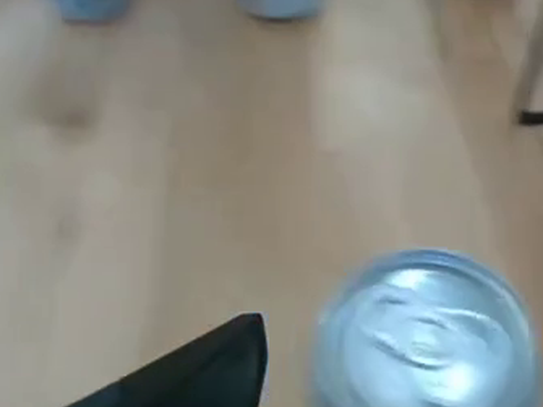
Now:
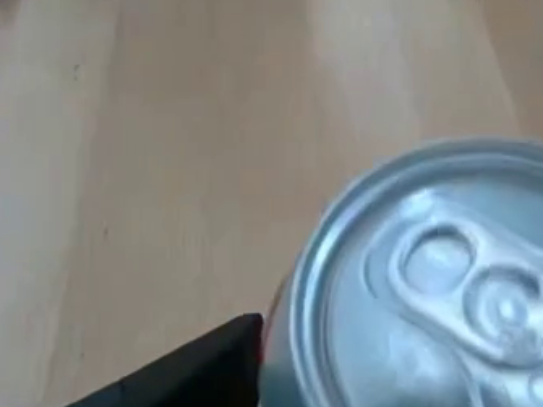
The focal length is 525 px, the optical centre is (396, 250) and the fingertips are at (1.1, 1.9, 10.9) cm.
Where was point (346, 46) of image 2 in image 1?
[345, 137]
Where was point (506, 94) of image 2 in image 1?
[473, 166]
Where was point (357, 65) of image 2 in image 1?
[355, 153]
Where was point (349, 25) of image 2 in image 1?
[346, 120]
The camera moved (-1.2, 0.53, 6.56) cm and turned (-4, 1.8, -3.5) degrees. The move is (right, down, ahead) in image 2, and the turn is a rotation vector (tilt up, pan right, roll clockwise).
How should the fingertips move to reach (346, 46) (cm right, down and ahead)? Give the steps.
Match in image 1: (345, 137)
Lens distortion: small
With the camera's turn undone = (345, 137) rotated by (4, -1.8, 3.5) degrees = (336, 94)
Parallax in y = 94 - 46 = 48 px
Pixels from centre = 94 - 250 = -156 px
Depth = (focal length * move down - pixels from centre * move ahead) / parallax = (525 * 0.53 - (-156) * 6.56) / 48 = (278.25 - (-1023.36)) / 48 = 1301.61 / 48 = 27.1 cm
Right of the camera = (x - centre x) * depth / focal length = (346 - 396) * 27.1 / 525 = -2.6 cm
Down from the camera = (y - centre y) * depth / focal length = (46 - 250) * 27.1 / 525 = -10.5 cm
From the fingertips = (right, down, depth) - fingertips = (-2.6, -10.5, 27.1) - (1.1, 1.9, 10.9) = (-3.7, -12.4, 16.2) cm
Between the fingers? no
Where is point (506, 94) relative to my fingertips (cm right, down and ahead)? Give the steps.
Match in image 1: (473, 166)
Lens distortion: small
With the camera's turn undone = (473, 166) rotated by (4, -1.8, 3.5) degrees = (463, 133)
Parallax in x = 463 - 506 = -43 px
Pixels from centre = 463 - 396 = 67 px
Depth = (focal length * move right - pixels from centre * move ahead) / parallax = (525 * (-1.2) - 67 * 6.56) / (-43) = (-630 - 439.52) / (-43) = -1069.52 / (-43) = 24.9 cm
Right of the camera = (x - centre x) * depth / focal length = (506 - 396) * 24.9 / 525 = 5.2 cm
Down from the camera = (y - centre y) * depth / focal length = (94 - 250) * 24.9 / 525 = -7.4 cm
From the fingertips = (right, down, depth) - fingertips = (5.2, -7.4, 24.9) - (1.1, 1.9, 10.9) = (4.1, -9.3, 14.0) cm
Between the fingers? no
